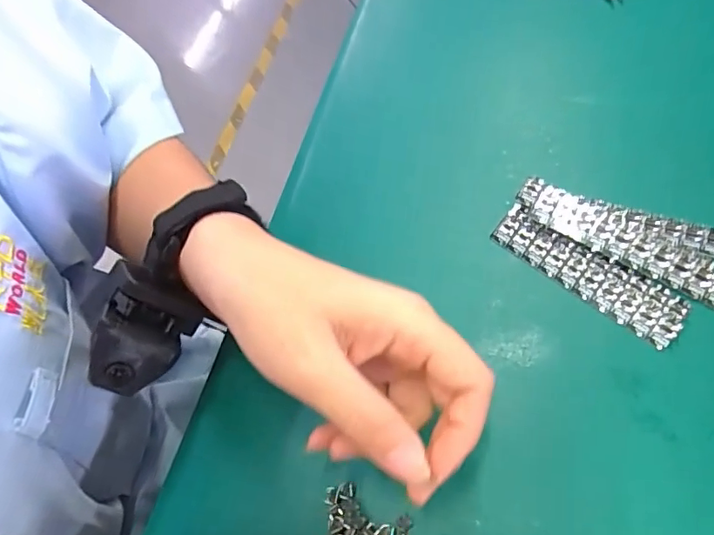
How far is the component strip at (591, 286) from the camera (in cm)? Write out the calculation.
Edges: (504, 218), (681, 331)
Real size ≈ 11.3 cm
Size in pixels = sqrt((681 - 504)^2 + (331 - 218)^2) = 210 px
Focal length ≈ 520 px
Depth = focal length * real size / size in pixels = 520 * 11.3 / 210 = 28.0 cm
